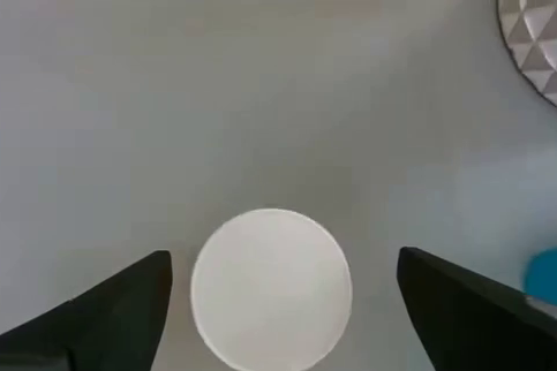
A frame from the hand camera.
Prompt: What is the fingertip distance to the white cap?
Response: About 1.4 cm

